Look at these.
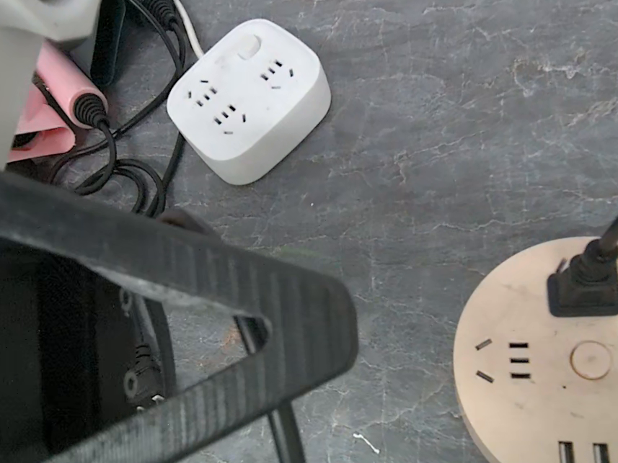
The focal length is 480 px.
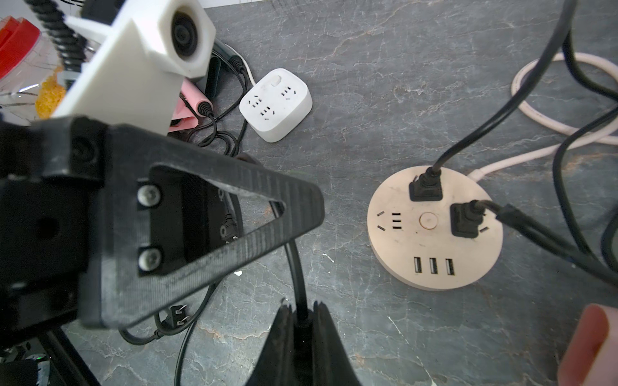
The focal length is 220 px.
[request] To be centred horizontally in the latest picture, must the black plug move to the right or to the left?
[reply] left
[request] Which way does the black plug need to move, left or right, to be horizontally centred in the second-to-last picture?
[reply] left
